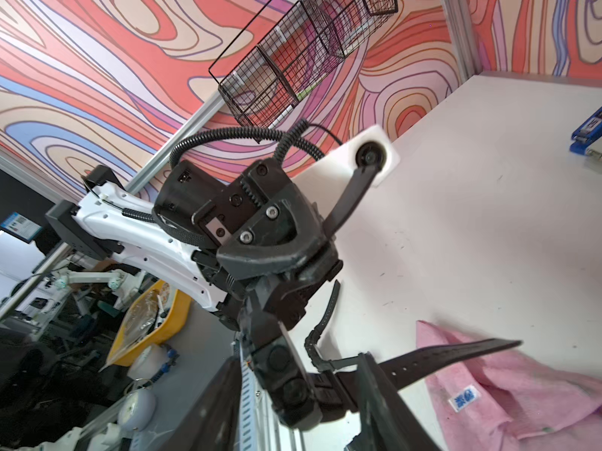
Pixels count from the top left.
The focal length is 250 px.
- Relative to the camera, is point [247, 433] nearer than point [556, 176]? (yes/no)
= no
- What's the range from the camera to point [403, 115] in cm? Just the number.
= 74.2
- Can you measure point [529, 427] to point [403, 115] in cm? Just the number.
= 69.7
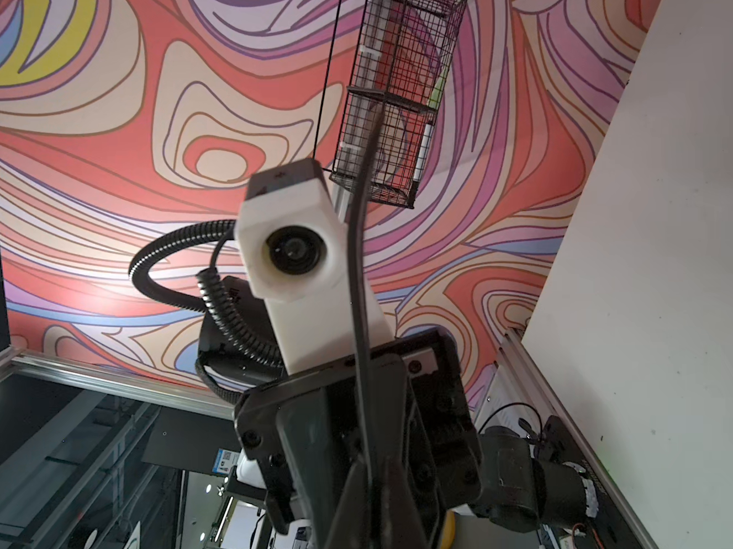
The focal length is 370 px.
- Relative to the camera, is point [79, 316] nearer than point [356, 477]? (yes/no)
= no
- What's the range from the camera to point [538, 295] in cm? Just the number.
= 69.5
- Can you measure point [523, 117] to point [41, 96] in cm? Just the number.
= 78.0
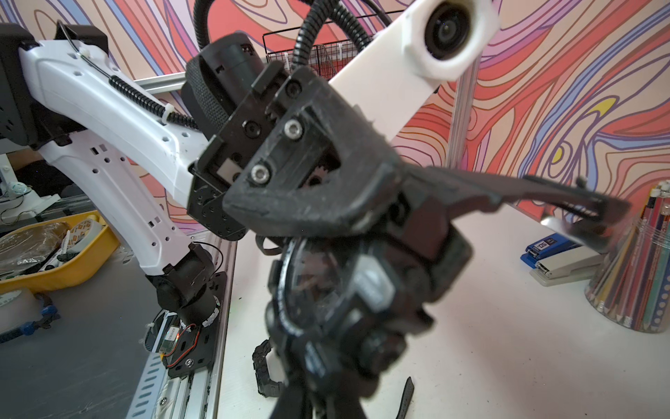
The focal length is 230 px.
- Relative to the camera, is point [116, 24] nearer than point [276, 69]? (yes/no)
= no
- What's the range from the camera to point [229, 127] in cm? Just the number.
= 12.0
- Can you measure point [229, 127] to point [445, 109] in cm? Just the number.
= 76.7
